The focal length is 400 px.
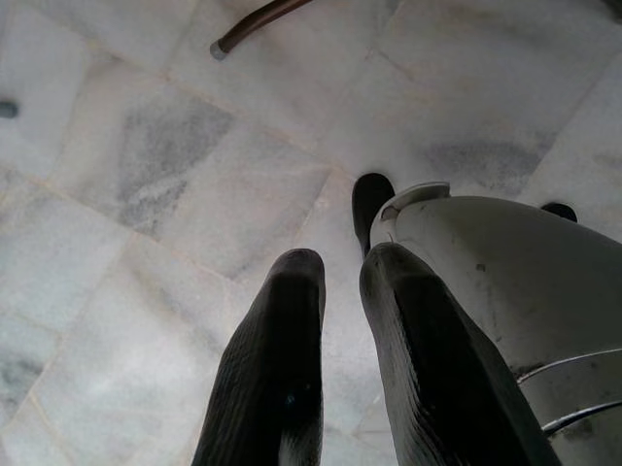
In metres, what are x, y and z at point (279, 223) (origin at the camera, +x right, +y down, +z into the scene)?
(-0.058, -0.012, 0.648)

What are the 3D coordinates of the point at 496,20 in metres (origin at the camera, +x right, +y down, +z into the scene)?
(0.278, -0.323, 0.600)

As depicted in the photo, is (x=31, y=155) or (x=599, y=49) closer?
(x=599, y=49)

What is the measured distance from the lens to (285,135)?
63.5 centimetres

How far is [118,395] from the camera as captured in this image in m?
0.693

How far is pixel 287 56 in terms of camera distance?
620mm

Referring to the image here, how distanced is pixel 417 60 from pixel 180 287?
535 mm

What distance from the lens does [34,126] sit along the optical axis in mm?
660

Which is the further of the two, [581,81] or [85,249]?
[85,249]

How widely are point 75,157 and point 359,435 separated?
0.675m

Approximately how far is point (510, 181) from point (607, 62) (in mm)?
225

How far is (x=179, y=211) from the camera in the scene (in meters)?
0.658

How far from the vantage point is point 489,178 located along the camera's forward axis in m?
0.625

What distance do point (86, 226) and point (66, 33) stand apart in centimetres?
31.8

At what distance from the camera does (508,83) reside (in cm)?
60.9

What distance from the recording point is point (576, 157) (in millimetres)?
614

